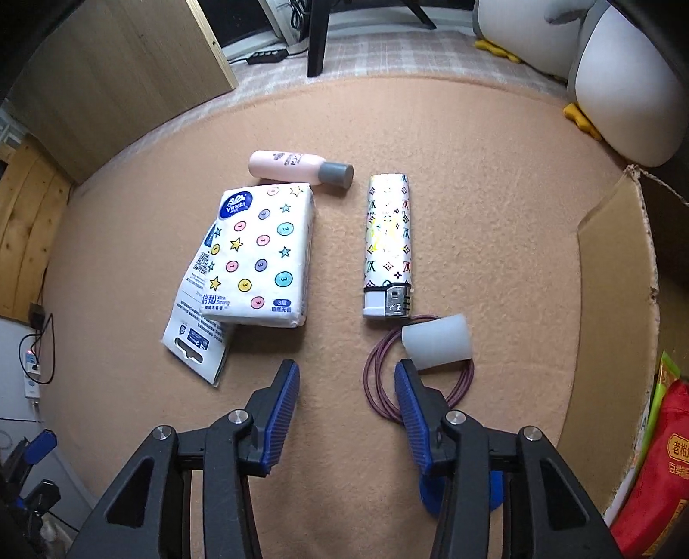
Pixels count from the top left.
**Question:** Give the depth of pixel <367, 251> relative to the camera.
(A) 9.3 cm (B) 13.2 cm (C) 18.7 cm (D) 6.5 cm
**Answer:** B

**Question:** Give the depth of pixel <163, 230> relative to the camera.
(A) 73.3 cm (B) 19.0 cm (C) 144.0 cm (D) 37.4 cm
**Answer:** B

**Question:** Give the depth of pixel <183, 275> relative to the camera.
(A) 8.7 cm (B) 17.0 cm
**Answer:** B

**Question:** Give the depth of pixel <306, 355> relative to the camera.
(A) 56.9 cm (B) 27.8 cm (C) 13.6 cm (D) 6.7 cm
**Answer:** C

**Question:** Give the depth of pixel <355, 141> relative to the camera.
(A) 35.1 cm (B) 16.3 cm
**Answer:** B

